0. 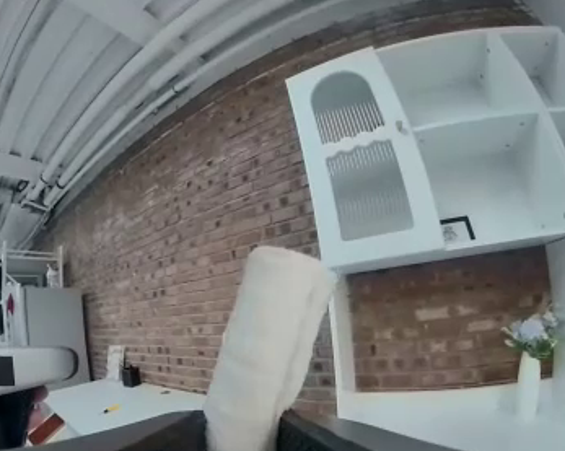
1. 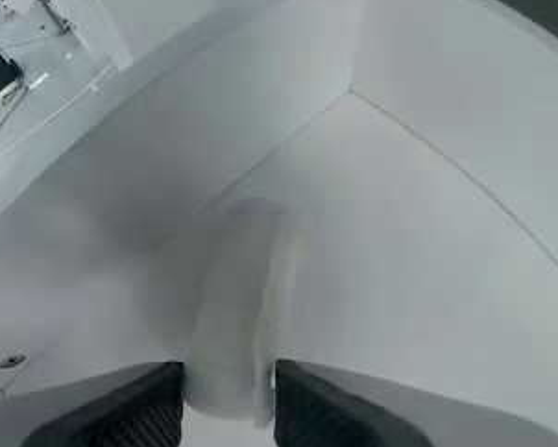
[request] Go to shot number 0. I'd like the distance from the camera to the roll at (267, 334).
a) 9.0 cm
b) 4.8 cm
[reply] a
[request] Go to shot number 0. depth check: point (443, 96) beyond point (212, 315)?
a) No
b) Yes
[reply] a
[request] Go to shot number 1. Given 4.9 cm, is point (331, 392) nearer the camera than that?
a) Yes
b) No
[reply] b
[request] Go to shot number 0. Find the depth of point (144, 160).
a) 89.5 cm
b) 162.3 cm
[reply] b
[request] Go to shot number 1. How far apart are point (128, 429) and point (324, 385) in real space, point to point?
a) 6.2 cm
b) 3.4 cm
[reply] a
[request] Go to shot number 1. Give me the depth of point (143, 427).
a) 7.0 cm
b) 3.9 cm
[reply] a
